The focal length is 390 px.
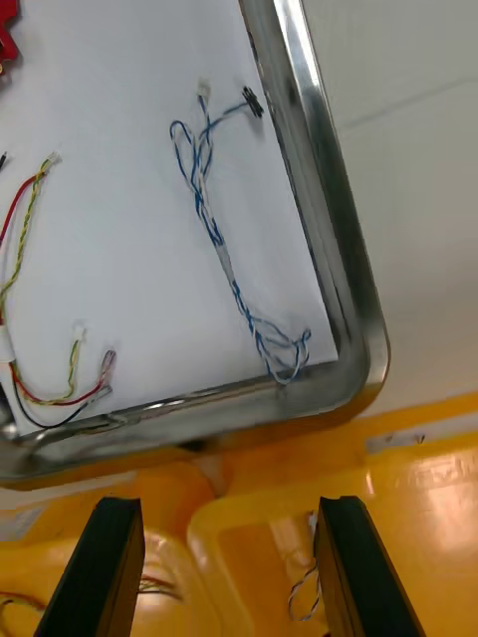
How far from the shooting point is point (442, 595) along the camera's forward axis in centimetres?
25.0

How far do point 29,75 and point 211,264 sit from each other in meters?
0.14

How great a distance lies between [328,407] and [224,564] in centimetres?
9.1

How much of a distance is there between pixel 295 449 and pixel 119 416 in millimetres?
110

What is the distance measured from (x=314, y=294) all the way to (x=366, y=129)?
0.09 meters

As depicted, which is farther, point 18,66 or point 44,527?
point 44,527

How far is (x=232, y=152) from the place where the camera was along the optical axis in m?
0.20

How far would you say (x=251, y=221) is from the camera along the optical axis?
0.21 m

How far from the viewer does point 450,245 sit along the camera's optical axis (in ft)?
0.65

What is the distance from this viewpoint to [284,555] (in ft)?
0.85

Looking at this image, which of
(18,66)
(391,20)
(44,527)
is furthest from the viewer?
(44,527)

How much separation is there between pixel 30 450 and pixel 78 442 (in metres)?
0.03

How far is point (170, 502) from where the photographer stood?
21.8 cm

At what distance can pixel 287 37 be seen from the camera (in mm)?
157

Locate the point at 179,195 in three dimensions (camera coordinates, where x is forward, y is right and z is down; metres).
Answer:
(0.208, -0.027, -0.065)

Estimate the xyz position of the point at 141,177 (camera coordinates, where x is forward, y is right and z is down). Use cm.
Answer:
(20.9, -4.7, -7.5)

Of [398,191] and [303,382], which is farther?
[303,382]

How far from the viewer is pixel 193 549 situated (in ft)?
0.61

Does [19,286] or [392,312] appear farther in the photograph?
[19,286]

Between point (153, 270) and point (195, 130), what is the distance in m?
0.08

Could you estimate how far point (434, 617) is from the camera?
0.26m

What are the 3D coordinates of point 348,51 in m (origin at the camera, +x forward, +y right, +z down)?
(0.183, 0.055, -0.126)

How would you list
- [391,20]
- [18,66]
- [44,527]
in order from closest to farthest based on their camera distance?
[391,20]
[18,66]
[44,527]
